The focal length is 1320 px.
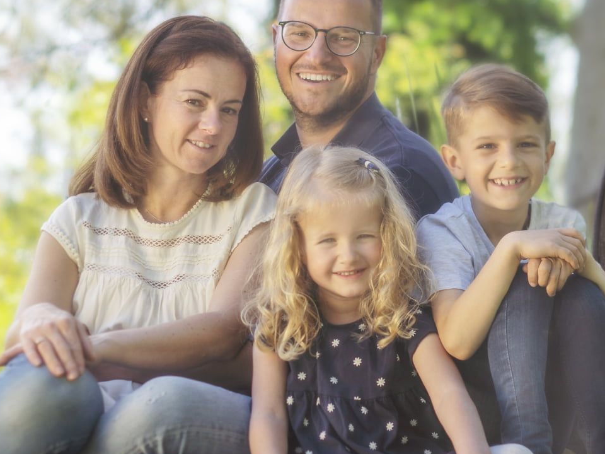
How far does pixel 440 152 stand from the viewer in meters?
3.74

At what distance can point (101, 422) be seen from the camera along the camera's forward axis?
8.49 feet

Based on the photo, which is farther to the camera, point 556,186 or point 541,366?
point 556,186

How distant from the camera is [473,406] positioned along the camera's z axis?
2583 millimetres

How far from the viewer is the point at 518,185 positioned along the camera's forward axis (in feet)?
9.44

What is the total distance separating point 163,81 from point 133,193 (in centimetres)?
26

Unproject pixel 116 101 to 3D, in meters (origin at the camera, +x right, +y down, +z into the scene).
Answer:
(-0.41, -0.28, 2.90)

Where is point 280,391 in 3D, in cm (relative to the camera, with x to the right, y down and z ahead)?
(-4, 33, 266)

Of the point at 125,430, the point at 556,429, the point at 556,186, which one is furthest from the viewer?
the point at 556,186

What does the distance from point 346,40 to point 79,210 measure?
0.79 m

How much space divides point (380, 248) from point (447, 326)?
21 cm

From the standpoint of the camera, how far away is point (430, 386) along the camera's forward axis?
8.50 feet

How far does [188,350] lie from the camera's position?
274 centimetres

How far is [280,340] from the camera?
263 cm

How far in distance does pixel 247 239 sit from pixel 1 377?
629 millimetres

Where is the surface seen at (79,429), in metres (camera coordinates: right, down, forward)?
(-0.42, 0.38, 2.52)

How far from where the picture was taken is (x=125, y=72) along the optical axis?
2.91 m

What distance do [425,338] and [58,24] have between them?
565 cm

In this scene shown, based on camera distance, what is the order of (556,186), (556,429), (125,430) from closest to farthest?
(125,430) → (556,429) → (556,186)

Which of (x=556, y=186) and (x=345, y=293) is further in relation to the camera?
(x=556, y=186)

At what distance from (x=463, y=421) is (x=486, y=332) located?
0.94 ft

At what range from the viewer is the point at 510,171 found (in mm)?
2867
